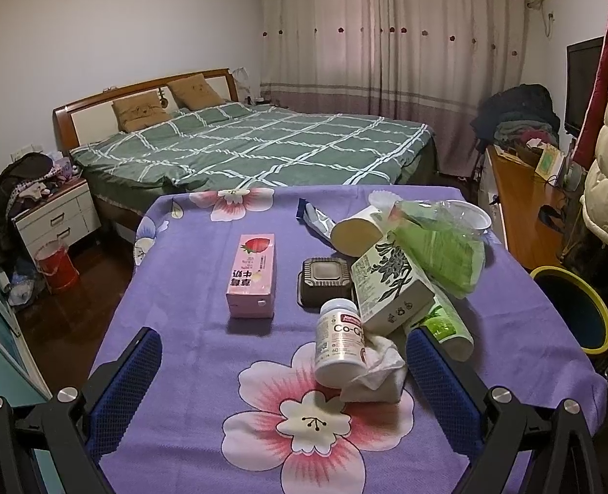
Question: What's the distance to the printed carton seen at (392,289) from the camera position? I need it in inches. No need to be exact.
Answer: Approximately 11 inches.

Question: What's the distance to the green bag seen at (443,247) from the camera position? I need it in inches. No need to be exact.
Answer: Approximately 12 inches.

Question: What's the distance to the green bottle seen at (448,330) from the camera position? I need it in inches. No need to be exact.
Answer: Approximately 9 inches.

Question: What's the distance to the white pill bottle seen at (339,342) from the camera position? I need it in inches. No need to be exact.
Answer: Approximately 10 inches.

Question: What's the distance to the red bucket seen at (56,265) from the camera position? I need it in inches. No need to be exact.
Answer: Approximately 51 inches.

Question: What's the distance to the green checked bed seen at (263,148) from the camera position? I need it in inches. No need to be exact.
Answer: Approximately 61 inches.

